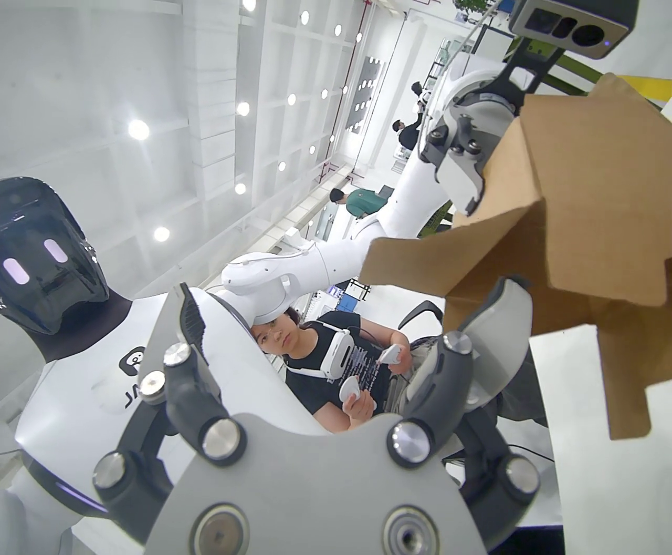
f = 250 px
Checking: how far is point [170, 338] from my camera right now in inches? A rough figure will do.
3 in

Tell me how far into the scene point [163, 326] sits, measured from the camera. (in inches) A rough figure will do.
4 in

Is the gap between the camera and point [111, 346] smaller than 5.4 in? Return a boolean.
False

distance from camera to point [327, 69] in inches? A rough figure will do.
192 in

